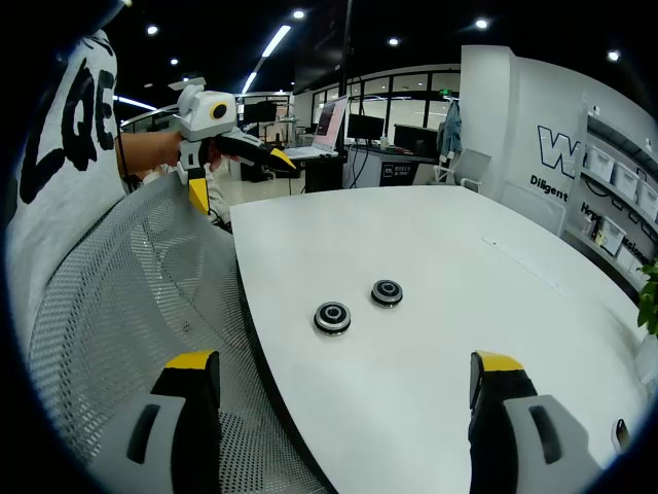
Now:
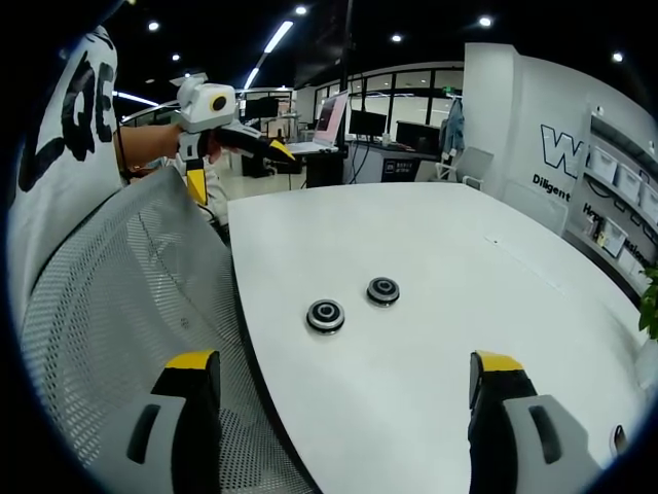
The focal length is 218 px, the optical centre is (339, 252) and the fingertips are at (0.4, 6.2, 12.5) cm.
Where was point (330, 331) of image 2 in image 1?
[337, 332]
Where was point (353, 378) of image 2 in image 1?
[360, 377]
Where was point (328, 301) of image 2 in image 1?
[335, 303]
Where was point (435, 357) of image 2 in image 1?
[437, 357]
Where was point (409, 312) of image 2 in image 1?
[412, 314]
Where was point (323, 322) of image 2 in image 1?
[330, 324]
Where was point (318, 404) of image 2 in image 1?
[327, 404]
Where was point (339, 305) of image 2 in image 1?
[345, 307]
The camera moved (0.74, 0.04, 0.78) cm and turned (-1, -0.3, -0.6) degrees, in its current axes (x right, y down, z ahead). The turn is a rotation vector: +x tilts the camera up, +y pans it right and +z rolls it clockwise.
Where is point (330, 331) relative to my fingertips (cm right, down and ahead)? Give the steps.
Same point in image 1: (337, 332)
Lens distortion: small
Corrected for the turn = (337, 332) rotated by (1, 0.3, 0.6) degrees = (337, 328)
Shift in x = 337 - 330 = 7 px, too small to triangulate
Depth ≈ 23.2 cm
Right of the camera ≈ -1.0 cm
Down from the camera ≈ 8.8 cm
From the fingertips = (right, down, depth) - fingertips = (-1.0, 8.8, 23.2) - (0.4, 6.2, 12.5) = (-1.4, 2.6, 10.7) cm
Between the fingers? no
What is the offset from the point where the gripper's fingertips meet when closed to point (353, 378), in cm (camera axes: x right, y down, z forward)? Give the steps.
Same point in image 1: (360, 377)
Lens distortion: too large to triangulate
Depth ≈ 19.2 cm
Right of the camera ≈ 1.4 cm
Down from the camera ≈ 12.6 cm
From the fingertips = (right, down, depth) - fingertips = (1.4, 12.6, 19.2) - (0.4, 6.2, 12.5) = (1.0, 6.4, 6.7) cm
Between the fingers? no
